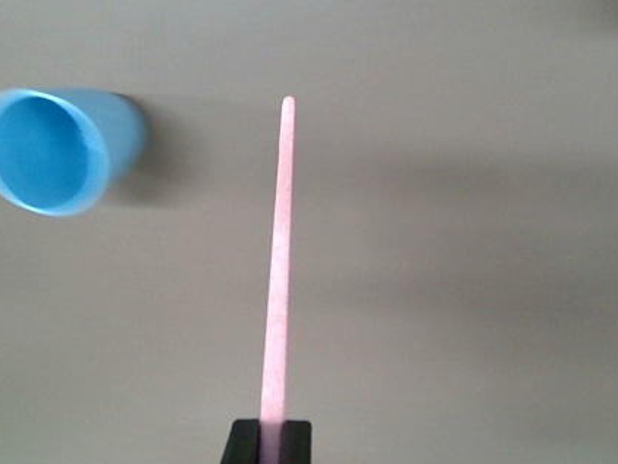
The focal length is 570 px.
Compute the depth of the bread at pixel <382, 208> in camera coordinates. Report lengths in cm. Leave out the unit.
not visible
At which pixel can you see a pink stick, and how far away, in cm?
<276, 320>, 17.5 cm
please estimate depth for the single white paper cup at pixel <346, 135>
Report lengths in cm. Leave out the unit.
not in this picture
At which pixel can you see the cup, and how far away, in cm?
<46, 151>, 40.8 cm
